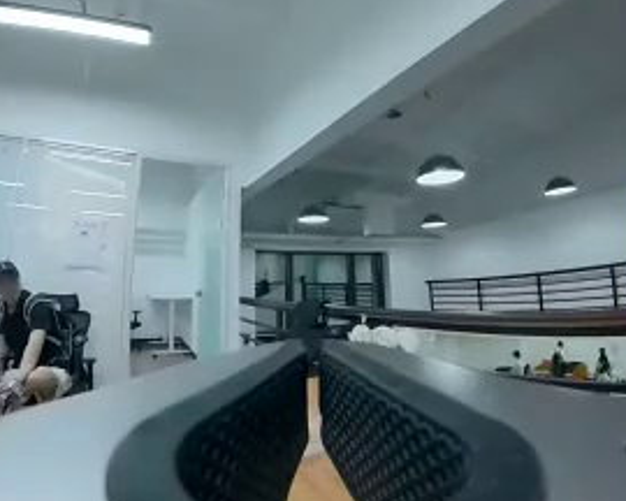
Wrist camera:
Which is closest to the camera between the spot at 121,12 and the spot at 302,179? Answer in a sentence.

It's the spot at 121,12.

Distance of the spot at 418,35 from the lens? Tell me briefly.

Approximately 1.53 metres.

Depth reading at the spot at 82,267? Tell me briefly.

3.06 metres or so.

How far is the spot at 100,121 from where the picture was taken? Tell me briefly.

Depth: 3.19 metres.

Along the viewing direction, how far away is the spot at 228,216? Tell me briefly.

About 3.76 metres.

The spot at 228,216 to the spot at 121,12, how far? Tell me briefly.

About 2.48 metres.

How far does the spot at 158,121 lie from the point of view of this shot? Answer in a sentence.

It's 3.49 metres away.

